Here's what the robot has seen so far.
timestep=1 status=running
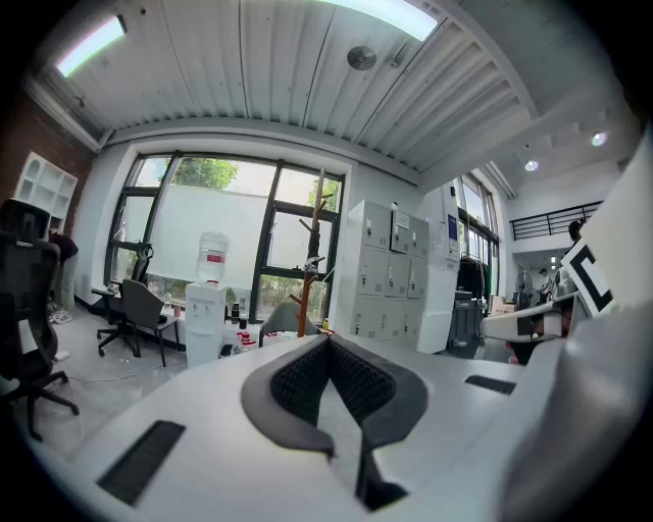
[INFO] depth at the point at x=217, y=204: 1.70 m
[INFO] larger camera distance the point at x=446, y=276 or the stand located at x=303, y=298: The point at x=446, y=276
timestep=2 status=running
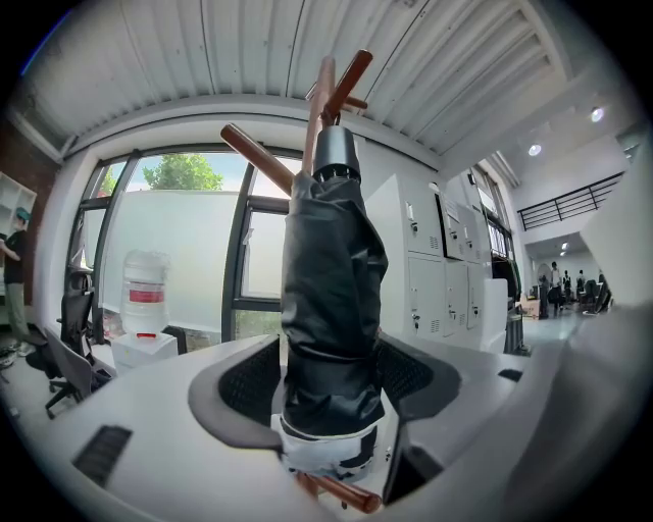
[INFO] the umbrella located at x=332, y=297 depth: 0.09 m
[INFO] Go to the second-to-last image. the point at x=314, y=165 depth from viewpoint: 2.00 m
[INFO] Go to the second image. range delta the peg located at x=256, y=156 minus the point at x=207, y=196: -1.02 m
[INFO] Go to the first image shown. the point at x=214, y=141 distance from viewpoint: 1.45 m
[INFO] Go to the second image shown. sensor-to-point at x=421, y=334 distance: 0.65 m
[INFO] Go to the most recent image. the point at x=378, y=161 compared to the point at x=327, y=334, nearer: The point at x=327, y=334
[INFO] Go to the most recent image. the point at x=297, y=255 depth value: 0.09 m
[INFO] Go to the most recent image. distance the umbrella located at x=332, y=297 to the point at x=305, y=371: 0.05 m
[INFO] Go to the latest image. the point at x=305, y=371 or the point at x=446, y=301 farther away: The point at x=446, y=301
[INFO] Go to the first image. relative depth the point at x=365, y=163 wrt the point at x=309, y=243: 1.16 m
